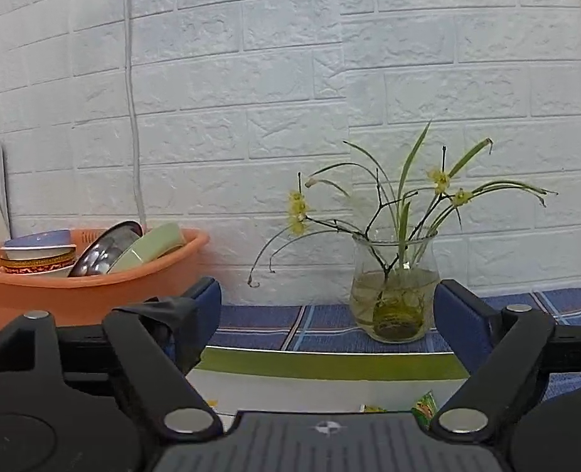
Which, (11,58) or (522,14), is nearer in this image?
(522,14)

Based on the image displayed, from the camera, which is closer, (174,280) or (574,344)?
(574,344)

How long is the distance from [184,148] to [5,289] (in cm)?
32.2

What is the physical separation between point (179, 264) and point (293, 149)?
21.7 centimetres

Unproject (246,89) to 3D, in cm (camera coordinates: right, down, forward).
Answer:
(-6.1, -19.6, 60.9)

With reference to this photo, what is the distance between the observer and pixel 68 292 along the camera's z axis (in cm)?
41.5

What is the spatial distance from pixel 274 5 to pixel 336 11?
3.40 inches

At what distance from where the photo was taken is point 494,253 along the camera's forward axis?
23.15 inches

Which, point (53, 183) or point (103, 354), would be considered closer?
point (103, 354)

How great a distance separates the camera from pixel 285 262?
0.650 meters

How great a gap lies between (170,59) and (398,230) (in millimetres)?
399

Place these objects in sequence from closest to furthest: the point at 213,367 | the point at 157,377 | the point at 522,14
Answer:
the point at 157,377 → the point at 213,367 → the point at 522,14

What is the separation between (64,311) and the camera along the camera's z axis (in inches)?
16.82

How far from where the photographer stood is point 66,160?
69.4 cm

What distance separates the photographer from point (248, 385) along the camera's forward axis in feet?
1.208

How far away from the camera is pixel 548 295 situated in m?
0.562

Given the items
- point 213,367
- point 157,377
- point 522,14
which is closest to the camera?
point 157,377

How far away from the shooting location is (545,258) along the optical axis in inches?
22.60

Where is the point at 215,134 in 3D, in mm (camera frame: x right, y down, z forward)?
(-105, -139, 632)

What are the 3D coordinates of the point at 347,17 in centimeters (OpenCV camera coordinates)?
(7.3, -28.3, 56.1)

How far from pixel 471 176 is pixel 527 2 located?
9.89 inches

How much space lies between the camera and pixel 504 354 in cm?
7.4

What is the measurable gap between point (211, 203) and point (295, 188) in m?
0.125
